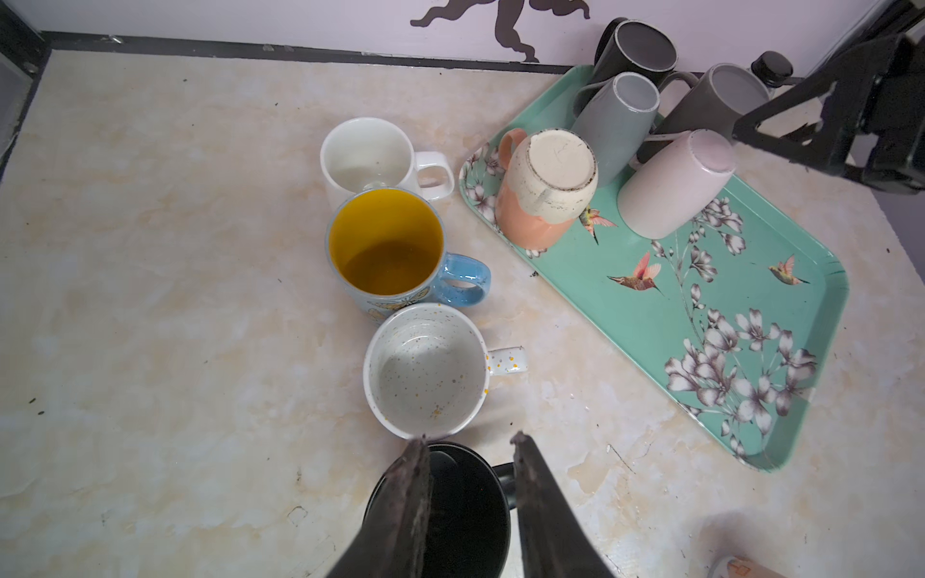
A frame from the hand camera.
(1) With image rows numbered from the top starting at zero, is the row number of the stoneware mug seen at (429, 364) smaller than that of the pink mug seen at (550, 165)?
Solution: no
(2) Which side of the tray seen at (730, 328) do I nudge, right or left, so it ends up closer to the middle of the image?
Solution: right
